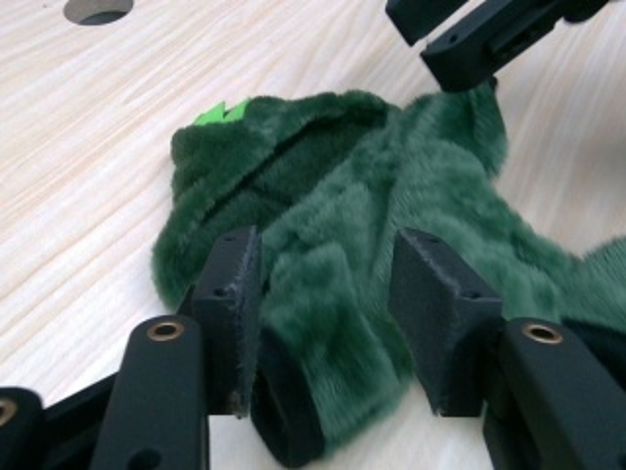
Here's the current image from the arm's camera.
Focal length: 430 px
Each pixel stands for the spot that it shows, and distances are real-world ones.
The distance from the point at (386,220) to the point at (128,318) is 11.6 cm.
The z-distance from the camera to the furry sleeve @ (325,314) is 14.4 cm.
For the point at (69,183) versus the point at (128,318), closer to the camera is the point at (128,318).
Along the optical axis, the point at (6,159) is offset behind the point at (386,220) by 5.6 cm.
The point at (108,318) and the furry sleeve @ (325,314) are 9.8 cm apart.
